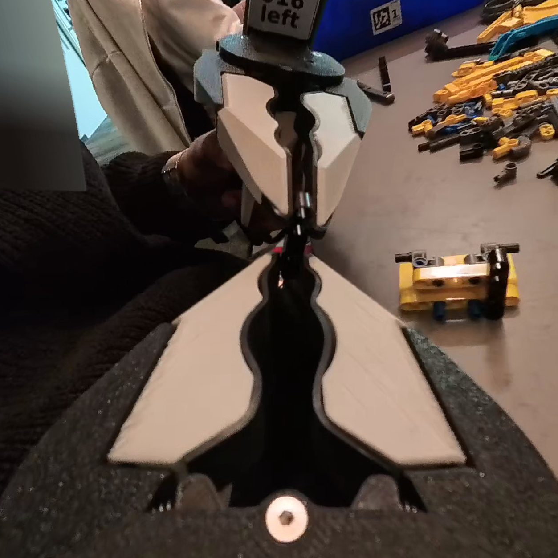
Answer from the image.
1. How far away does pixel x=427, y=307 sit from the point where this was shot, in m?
I'd estimate 0.187 m.
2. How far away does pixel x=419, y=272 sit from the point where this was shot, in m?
I'd estimate 0.175 m.
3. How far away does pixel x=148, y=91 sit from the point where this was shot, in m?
I'd estimate 0.995 m.
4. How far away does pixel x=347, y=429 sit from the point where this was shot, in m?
I'd estimate 0.068 m.
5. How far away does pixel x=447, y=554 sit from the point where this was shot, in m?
I'd estimate 0.046 m.
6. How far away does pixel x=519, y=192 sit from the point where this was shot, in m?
I'd estimate 0.222 m.
